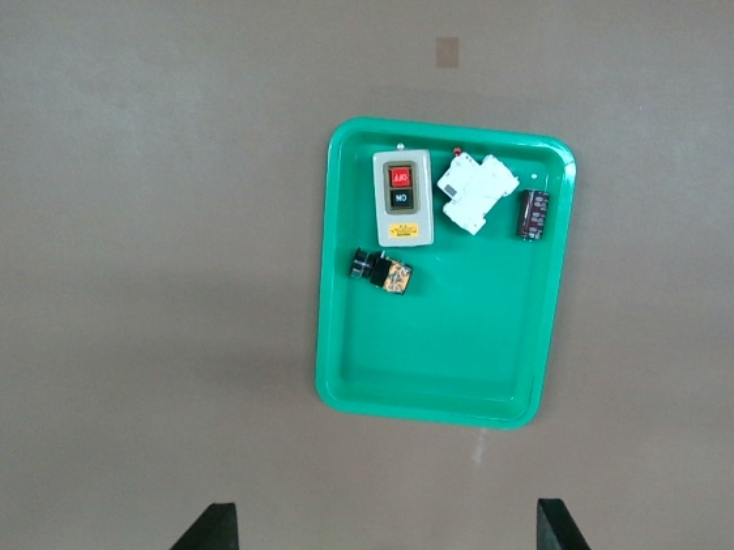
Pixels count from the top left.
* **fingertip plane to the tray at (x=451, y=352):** 17.4 in
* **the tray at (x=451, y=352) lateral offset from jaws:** right: 1.7 in
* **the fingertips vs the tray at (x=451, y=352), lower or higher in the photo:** lower
